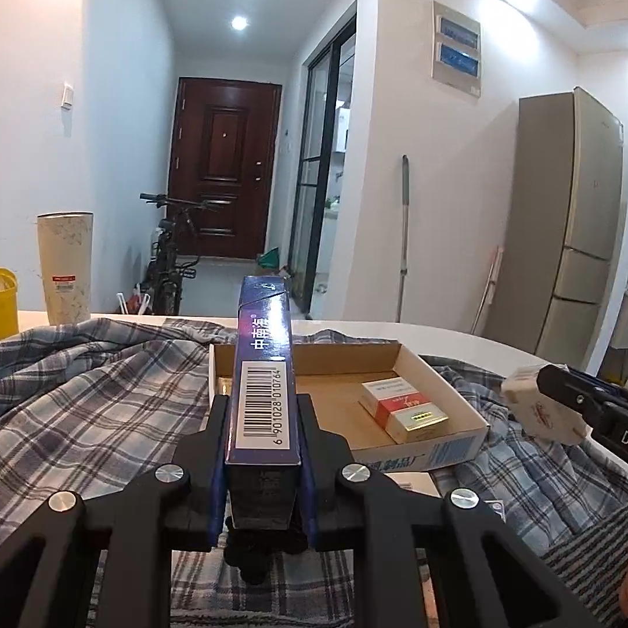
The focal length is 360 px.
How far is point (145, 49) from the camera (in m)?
1.87
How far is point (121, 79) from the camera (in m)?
1.57
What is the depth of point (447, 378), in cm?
40.0
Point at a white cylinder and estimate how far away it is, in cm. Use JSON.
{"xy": [63, 233], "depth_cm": 40.1}
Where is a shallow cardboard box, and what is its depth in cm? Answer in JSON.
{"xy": [327, 372], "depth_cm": 41.7}
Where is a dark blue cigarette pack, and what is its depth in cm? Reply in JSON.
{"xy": [263, 446], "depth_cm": 8.6}
